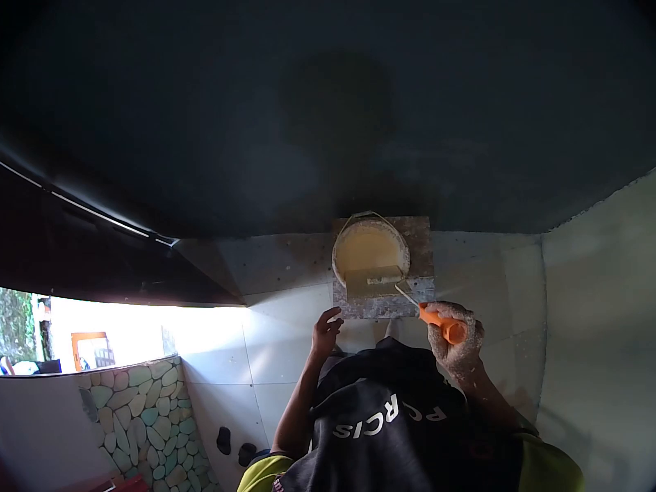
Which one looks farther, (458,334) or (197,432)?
(197,432)

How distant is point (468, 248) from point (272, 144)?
4.392 feet

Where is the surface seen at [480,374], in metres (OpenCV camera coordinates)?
(0.237, 0.198, 0.302)

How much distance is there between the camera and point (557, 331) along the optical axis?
48.25 inches

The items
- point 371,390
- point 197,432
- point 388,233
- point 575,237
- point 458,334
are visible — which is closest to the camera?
point 458,334

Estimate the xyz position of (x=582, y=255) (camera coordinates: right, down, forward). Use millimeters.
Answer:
(2258, 43, 1365)

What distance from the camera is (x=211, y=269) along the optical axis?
163.0 centimetres

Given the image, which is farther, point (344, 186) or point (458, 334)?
point (344, 186)

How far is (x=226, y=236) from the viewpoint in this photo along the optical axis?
1.636 meters

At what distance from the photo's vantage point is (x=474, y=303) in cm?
138.9

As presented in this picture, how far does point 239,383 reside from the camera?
1.414 metres

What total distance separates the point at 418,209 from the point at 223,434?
1.863m

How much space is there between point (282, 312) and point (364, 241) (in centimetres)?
77.5

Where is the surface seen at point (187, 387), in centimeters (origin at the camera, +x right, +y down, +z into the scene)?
(-103.8, 100.1, 139.9)

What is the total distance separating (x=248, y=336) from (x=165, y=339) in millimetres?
738

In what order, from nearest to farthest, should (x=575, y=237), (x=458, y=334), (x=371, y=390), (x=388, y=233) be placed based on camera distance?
(x=458, y=334), (x=371, y=390), (x=388, y=233), (x=575, y=237)

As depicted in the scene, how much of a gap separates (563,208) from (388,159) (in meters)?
1.128

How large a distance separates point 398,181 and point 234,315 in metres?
1.266

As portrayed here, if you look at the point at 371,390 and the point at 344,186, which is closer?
the point at 371,390

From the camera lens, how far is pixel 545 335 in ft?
4.019

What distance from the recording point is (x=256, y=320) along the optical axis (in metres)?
1.481

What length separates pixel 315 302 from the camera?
1495mm

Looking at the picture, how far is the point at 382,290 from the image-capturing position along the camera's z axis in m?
0.780
